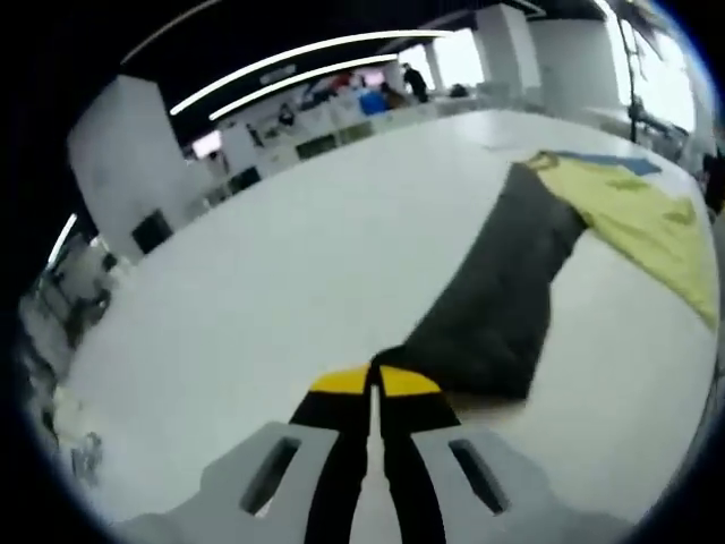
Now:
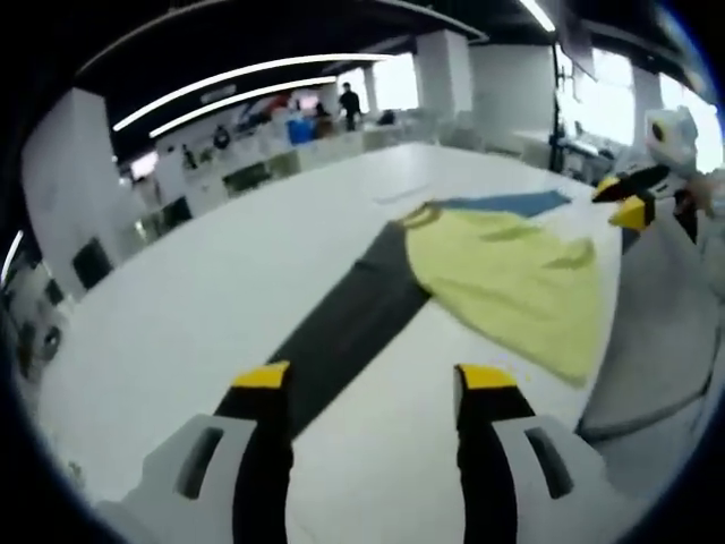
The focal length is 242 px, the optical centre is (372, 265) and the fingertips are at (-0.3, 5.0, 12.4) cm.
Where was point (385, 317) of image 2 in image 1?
[555, 244]
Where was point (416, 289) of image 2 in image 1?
[575, 220]
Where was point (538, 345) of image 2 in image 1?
[683, 283]
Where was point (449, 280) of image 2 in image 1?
[599, 214]
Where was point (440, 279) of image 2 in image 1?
[592, 212]
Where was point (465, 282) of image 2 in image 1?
[613, 218]
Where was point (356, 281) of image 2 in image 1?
[510, 210]
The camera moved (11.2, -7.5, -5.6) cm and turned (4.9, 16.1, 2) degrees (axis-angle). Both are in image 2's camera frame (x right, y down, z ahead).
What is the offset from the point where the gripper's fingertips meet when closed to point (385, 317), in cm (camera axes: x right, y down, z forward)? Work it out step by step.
Same point in image 1: (555, 244)
Lens distortion: too large to triangulate
Depth ≈ 30.3 cm
Right of the camera = (x - centre x) * depth / focal length = (385 - 372) * 30.3 / 242 = 1.6 cm
Down from the camera = (y - centre y) * depth / focal length = (317 - 265) * 30.3 / 242 = 6.5 cm
Offset = (right, down, depth) - fingertips = (1.6, 6.5, 30.3) - (-0.3, 5.0, 12.4) = (1.9, 1.5, 17.9) cm
Between the fingers? no
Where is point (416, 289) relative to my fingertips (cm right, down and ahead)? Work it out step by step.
Same point in image 1: (575, 220)
Lens distortion: too large to triangulate
Depth ≈ 33.4 cm
Right of the camera = (x - centre x) * depth / focal length = (416 - 372) * 33.4 / 242 = 6.1 cm
Down from the camera = (y - centre y) * depth / focal length = (289 - 265) * 33.4 / 242 = 3.3 cm
Offset = (right, down, depth) - fingertips = (6.1, 3.3, 33.4) - (-0.3, 5.0, 12.4) = (6.4, -1.7, 21.0) cm
Between the fingers? no
